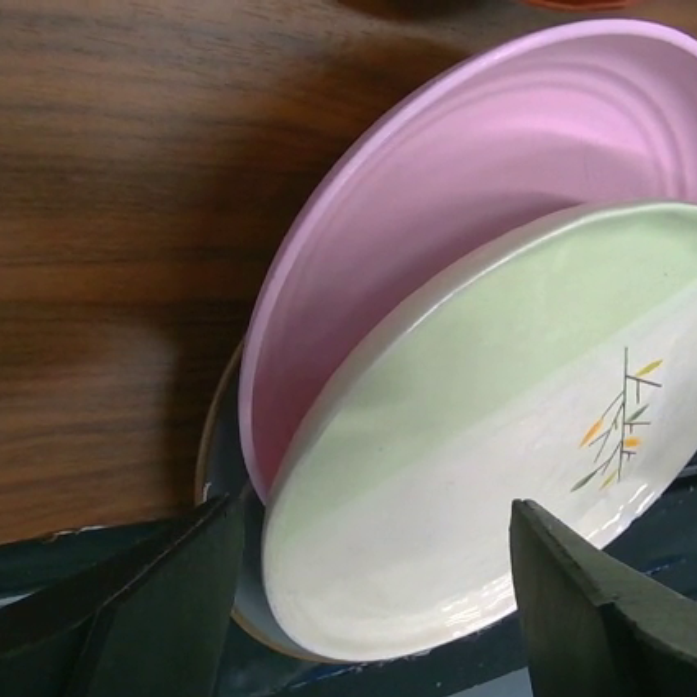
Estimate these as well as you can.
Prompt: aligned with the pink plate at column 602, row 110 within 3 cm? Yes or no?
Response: No.

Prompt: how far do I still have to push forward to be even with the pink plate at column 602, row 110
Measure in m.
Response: 0.108

